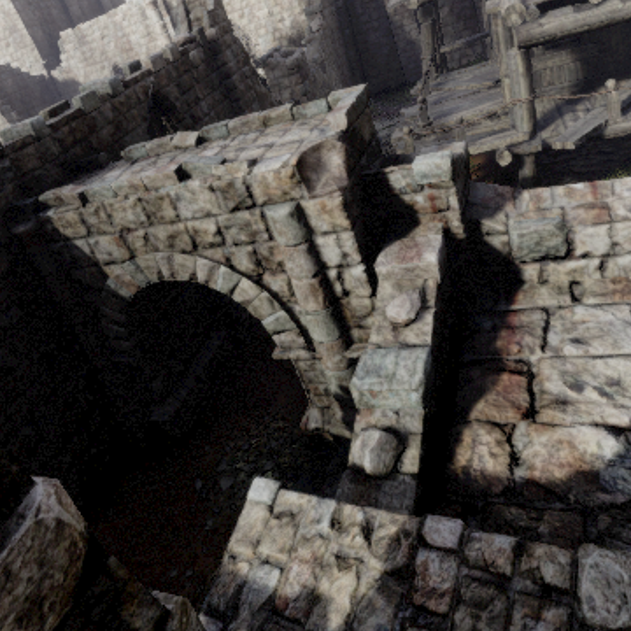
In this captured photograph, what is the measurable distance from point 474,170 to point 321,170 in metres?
11.6

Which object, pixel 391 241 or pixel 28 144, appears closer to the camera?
pixel 391 241

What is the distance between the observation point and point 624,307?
6.98m

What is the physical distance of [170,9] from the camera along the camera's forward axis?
95.9 ft

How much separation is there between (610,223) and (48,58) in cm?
3737

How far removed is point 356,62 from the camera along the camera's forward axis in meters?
28.8

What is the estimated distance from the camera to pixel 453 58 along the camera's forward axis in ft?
97.4

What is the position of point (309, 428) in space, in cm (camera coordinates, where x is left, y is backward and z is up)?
(14, -903, -167)

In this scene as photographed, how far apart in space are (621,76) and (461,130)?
4.07 m

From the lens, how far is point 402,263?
6883 millimetres

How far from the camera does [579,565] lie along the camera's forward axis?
11.6 feet

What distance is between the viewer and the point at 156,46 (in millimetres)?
30751

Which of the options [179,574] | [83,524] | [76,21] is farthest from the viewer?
[76,21]

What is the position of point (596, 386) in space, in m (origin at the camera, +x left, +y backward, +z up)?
(-2.85, -6.19, -0.66)

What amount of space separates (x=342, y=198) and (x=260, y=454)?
4974 mm

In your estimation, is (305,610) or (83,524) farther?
(305,610)

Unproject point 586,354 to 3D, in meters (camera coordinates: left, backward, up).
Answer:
(-2.94, -6.57, -0.37)

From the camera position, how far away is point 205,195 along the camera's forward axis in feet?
23.4

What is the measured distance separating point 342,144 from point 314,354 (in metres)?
2.95

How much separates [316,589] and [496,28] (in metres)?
12.6

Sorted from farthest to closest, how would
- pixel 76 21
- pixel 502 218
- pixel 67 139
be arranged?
pixel 76 21 > pixel 67 139 > pixel 502 218

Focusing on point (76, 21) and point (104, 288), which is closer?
point (104, 288)

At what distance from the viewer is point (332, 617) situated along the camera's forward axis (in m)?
4.15
